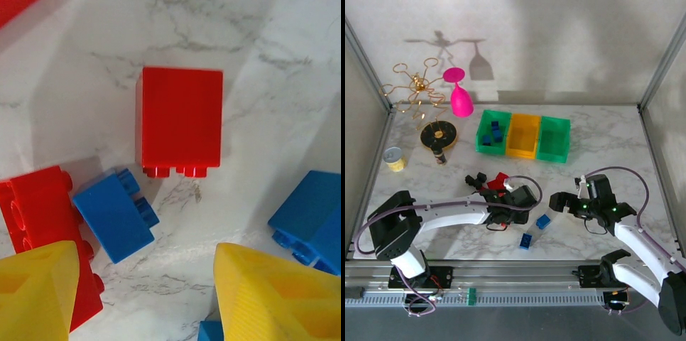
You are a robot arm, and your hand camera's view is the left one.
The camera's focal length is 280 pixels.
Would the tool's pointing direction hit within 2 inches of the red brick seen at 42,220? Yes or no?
Yes
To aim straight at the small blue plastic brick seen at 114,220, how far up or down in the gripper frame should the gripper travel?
Up by 0.1 inches
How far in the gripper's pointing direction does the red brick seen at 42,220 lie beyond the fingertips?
0.4 inches
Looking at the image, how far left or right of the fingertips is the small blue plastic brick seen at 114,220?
Left by 0.5 inches
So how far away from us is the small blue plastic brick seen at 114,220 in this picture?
4.2 inches
